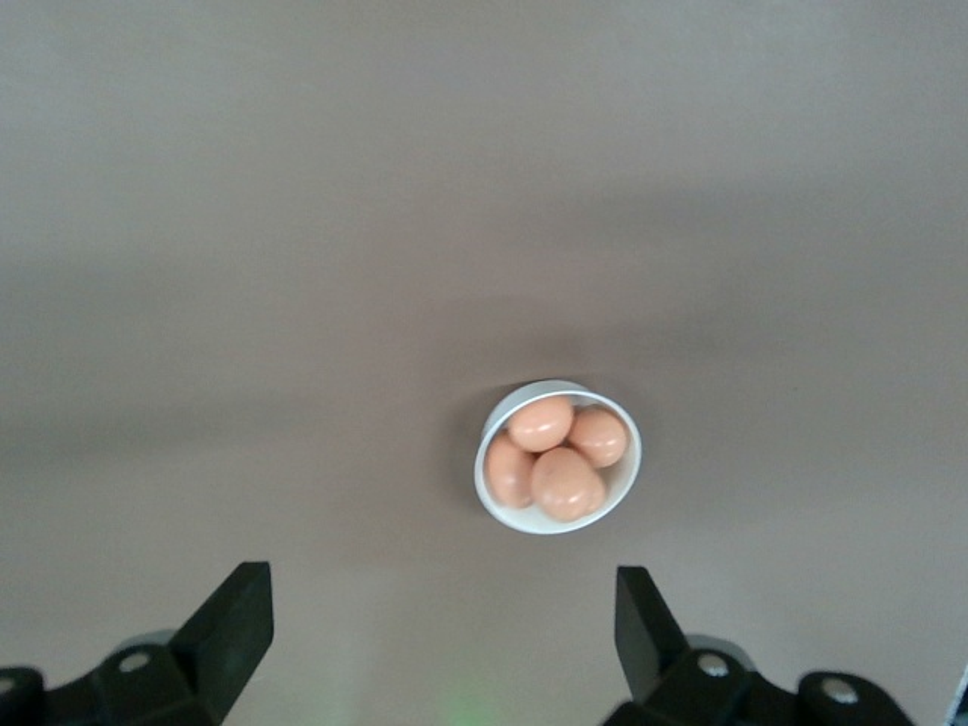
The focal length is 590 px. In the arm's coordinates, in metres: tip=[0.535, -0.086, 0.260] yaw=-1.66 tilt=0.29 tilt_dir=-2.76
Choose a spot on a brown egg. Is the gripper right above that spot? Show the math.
Brown egg: at (566, 484)
Going straight down, the gripper lands at: (417, 316)
Gap right in the picture ≈ 0.094 m
Gap up in the picture ≈ -0.107 m
Picture right, in the arm's axes = (cos(yaw), sin(yaw)) = (cos(-1.66), sin(-1.66)) = (-0.089, -0.996)
Picture up, in the arm's axes = (-sin(yaw), cos(yaw)) = (0.996, -0.089)
Move = gap right × picture right + gap up × picture up = 0.094 × (-0.089, -0.996) + (-0.107) × (0.996, -0.089) = (-0.115, -0.084) m
Goal = tip + move = (0.535, -0.086) + (-0.115, -0.084) = (0.420, -0.170) m
Distance to move = √((-0.115)² + (-0.084)²) = 0.142 m
Lined up (within 0.02 m)? 0.142 ≥ 0.02, so no
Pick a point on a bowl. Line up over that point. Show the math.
Bowl: at (530, 521)
Going straight down, the gripper lands at: (417, 316)
Gap right in the picture ≈ 0.074 m
Gap up in the picture ≈ -0.151 m
Picture right, in the arm's axes = (cos(yaw), sin(yaw)) = (cos(-1.66), sin(-1.66)) = (-0.089, -0.996)
Picture up, in the arm's axes = (-sin(yaw), cos(yaw)) = (0.996, -0.089)
Move = gap right × picture right + gap up × picture up = 0.074 × (-0.089, -0.996) + (-0.151) × (0.996, -0.089) = (-0.157, -0.060) m
Goal = tip + move = (0.535, -0.086) + (-0.157, -0.060) = (0.378, -0.146) m
Distance to move = √((-0.157)² + (-0.060)²) = 0.168 m
Already lined up (within 0.02 m)? 0.168 ≥ 0.02, so no
